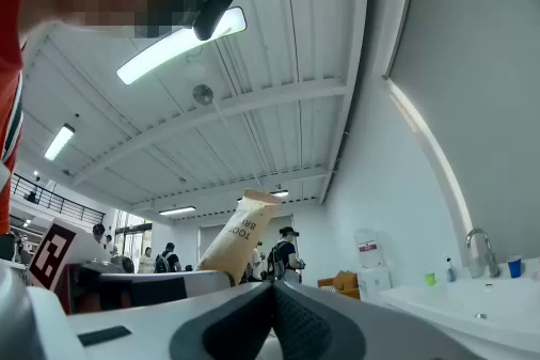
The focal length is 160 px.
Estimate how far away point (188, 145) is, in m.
2.35
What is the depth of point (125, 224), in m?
4.84
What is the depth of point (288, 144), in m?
2.66
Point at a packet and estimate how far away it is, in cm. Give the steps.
Location: (235, 234)
Edge pixels: (224, 226), (257, 243)
Apparent size = √((257 − 224)² + (243 − 226)²) = 37 px
True size ≈ 3.8 cm
Depth = focal length × true size / apparent size = 160 × 3.8 / 37 = 16.4 cm
